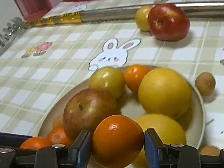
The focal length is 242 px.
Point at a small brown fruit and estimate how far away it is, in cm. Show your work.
Pixel: (205, 82)
Opposite edges: (199, 74), (212, 93)
Size in the image = sqrt((212 - 199)^2 + (93 - 74)^2) = 23 px
Real size ≈ 2.8 cm
Depth = focal length * real size / size in the image = 242 * 2.8 / 23 = 29.5 cm
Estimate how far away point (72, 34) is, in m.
0.571
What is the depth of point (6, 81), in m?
0.503
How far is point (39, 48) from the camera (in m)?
0.572
